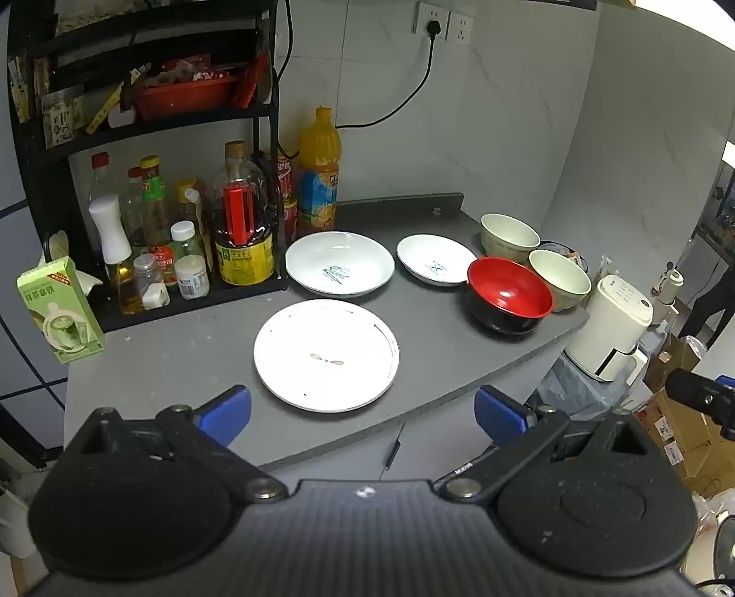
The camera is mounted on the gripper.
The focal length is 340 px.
how far away is the black rack at x=165, y=125 from the camera in this shot
Roughly is fine. Tell me briefly. Answer: The estimated depth of the black rack at x=165, y=125 from the camera is 347mm.
how far away is the white appliance at x=613, y=328 from the camera in this shot
Roughly is fine. Tell me briefly. Answer: The estimated depth of the white appliance at x=613, y=328 from the camera is 728mm.
how far away is the orange juice bottle at x=319, y=170 from the camera in this shot
Roughly is fine. Tell me briefly. Answer: The estimated depth of the orange juice bottle at x=319, y=170 from the camera is 603mm.
how far away is the smaller white plate at x=436, y=259 from the camera in this shot
Roughly is fine. Tell me briefly. Answer: The estimated depth of the smaller white plate at x=436, y=259 from the camera is 707mm.
how far away is the grey counter at x=183, y=349 from the camera in this shot
Roughly is fine. Tell me briefly. Answer: The estimated depth of the grey counter at x=183, y=349 from the camera is 456mm.
how far away is the red-and-black bowl at x=509, y=294 from the camera in this shot
Roughly is fine. Tell me briefly. Answer: The estimated depth of the red-and-black bowl at x=509, y=294 from the camera is 605mm.
In three-dimensional space, how far apart are pixel x=389, y=151 and the white appliance at x=613, y=328? Roughly is fine. Tell me briefly. Answer: The estimated distance from the white appliance at x=613, y=328 to pixel x=389, y=151 is 731mm.
